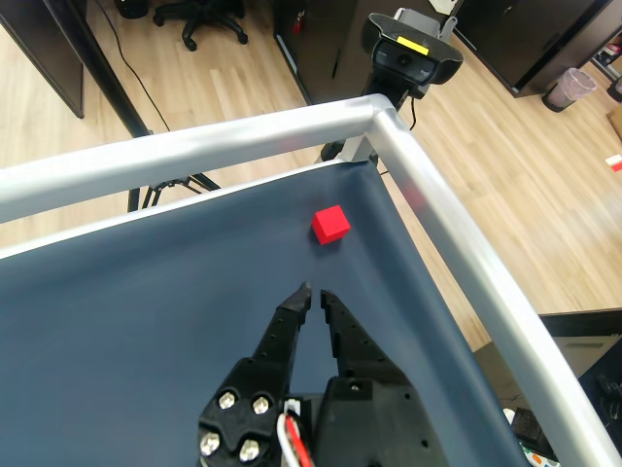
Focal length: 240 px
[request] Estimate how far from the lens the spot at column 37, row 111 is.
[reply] 121.7 centimetres.
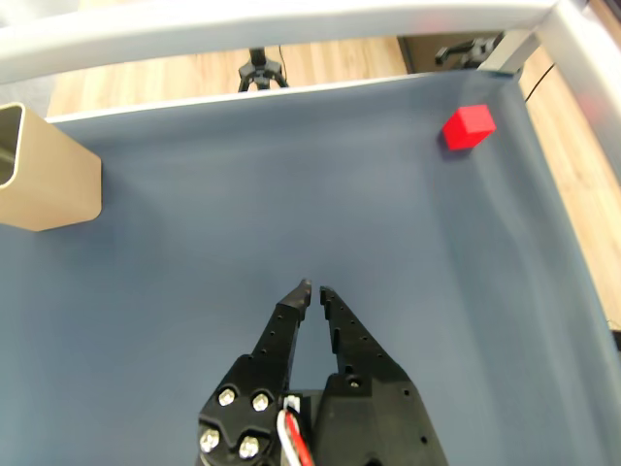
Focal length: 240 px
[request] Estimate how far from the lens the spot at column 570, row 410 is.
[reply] 22.0 centimetres.
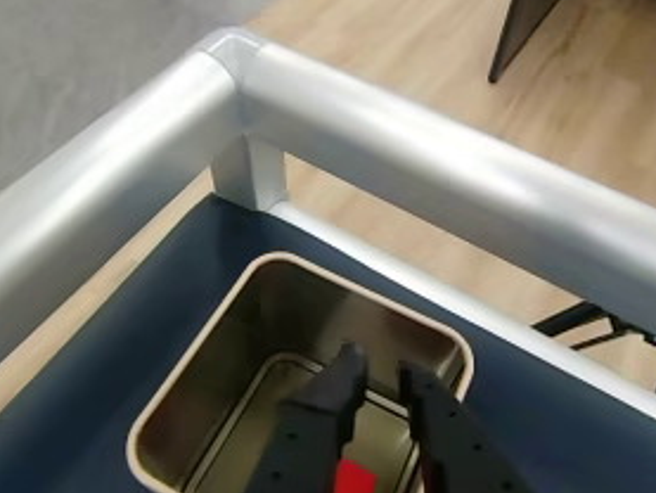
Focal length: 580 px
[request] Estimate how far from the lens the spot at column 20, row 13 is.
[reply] 176.9 centimetres.
